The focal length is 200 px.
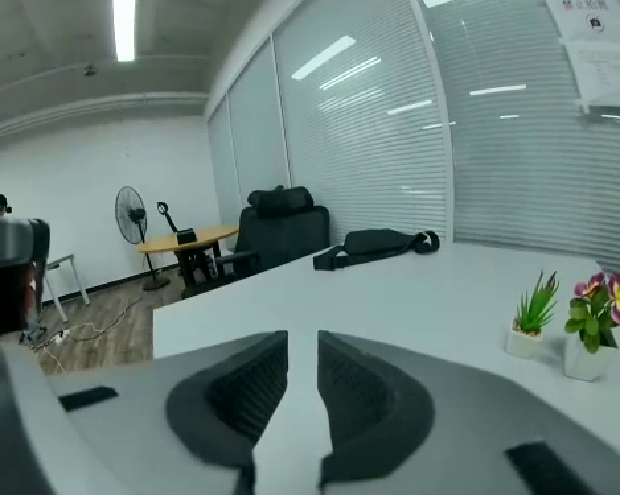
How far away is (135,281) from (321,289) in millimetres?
3422

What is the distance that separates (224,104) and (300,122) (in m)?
1.648

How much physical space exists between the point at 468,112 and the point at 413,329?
77.8 centimetres

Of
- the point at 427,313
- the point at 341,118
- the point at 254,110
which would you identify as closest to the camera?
the point at 427,313

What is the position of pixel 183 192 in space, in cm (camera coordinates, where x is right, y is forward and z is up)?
(-202.4, 276.8, 87.0)

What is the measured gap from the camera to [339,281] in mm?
555

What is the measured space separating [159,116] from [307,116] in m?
2.926

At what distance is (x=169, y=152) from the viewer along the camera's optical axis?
8.325 ft

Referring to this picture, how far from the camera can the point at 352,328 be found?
1.200 ft

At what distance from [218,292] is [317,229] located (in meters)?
0.734

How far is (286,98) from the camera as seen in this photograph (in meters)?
1.209

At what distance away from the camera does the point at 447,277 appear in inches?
18.65

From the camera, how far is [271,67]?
121.3 centimetres

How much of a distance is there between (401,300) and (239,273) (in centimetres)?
88.3

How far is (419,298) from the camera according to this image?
0.414 metres

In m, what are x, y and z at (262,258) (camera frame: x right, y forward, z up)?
(-0.276, 1.134, -0.063)

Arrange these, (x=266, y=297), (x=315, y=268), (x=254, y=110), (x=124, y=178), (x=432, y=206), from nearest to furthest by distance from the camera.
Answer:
(x=266, y=297) < (x=315, y=268) < (x=432, y=206) < (x=254, y=110) < (x=124, y=178)

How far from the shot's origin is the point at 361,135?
90.1 centimetres

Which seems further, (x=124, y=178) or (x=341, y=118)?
(x=124, y=178)

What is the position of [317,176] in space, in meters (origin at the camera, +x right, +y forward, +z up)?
(0.052, 1.215, 0.453)

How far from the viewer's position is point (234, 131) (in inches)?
77.51

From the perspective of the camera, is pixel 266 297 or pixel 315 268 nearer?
pixel 266 297

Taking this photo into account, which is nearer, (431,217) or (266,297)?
(266,297)
